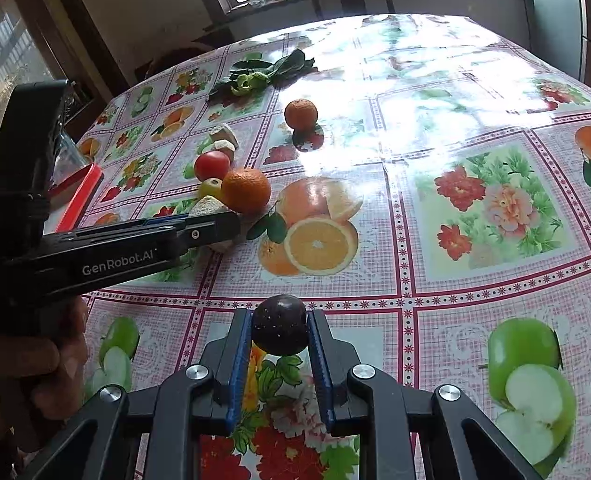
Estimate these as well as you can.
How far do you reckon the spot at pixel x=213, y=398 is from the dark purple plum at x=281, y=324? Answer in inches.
About 1.8 inches, straight-line.
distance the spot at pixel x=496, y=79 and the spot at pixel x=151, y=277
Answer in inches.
Somewhere around 15.5 inches.
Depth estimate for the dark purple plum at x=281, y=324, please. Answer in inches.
Around 4.4 inches.
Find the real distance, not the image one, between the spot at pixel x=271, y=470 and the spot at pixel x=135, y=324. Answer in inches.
Best guess: 5.5 inches.
